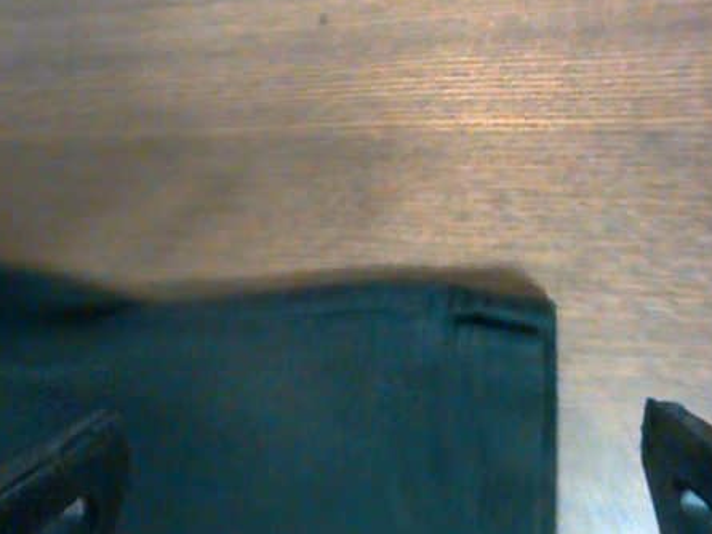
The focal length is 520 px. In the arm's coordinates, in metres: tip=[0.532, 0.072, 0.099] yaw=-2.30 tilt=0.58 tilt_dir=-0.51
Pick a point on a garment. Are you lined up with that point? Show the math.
Garment: at (336, 408)
Spot straight below the gripper: (407, 375)
Error right in the picture ≈ -0.028 m
Error up in the picture ≈ -0.014 m
Picture right, in the arm's axes = (cos(yaw), sin(yaw)) = (cos(-2.30), sin(-2.30)) = (-0.666, -0.746)
Picture up, in the arm's axes = (-sin(yaw), cos(yaw)) = (0.746, -0.666)
Move = error right · picture right + error up · picture up = -0.028 · (-0.666, -0.746) + (-0.014) · (0.746, -0.666) = (0.008, 0.030) m
New position = tip + move = (0.532, 0.072) + (0.008, 0.030) = (0.540, 0.102) m
Length of the move = √(0.008² + 0.030²) = 0.031 m
Lined up (within 0.02 m)? 0.031 ≥ 0.02, so no
